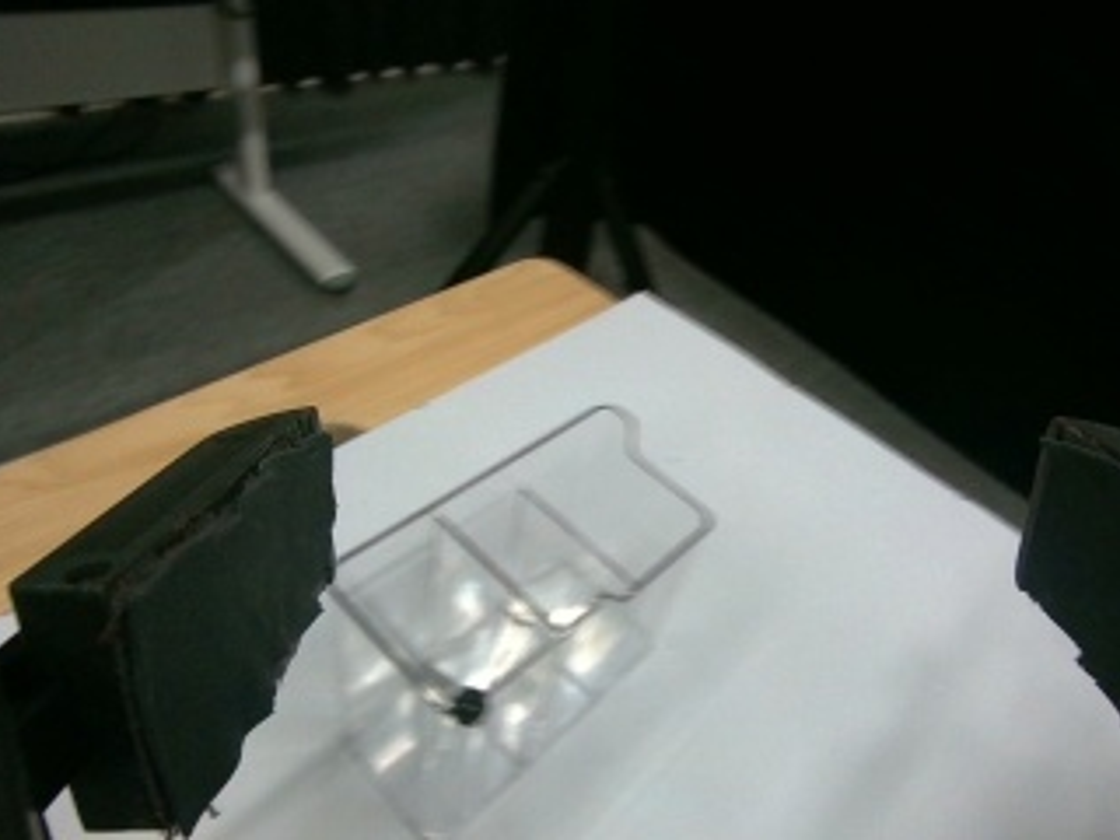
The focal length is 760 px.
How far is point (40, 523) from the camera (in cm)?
34.4
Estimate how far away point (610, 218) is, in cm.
138.5
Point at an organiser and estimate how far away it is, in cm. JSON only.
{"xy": [498, 596], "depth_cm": 23.6}
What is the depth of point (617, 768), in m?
0.297
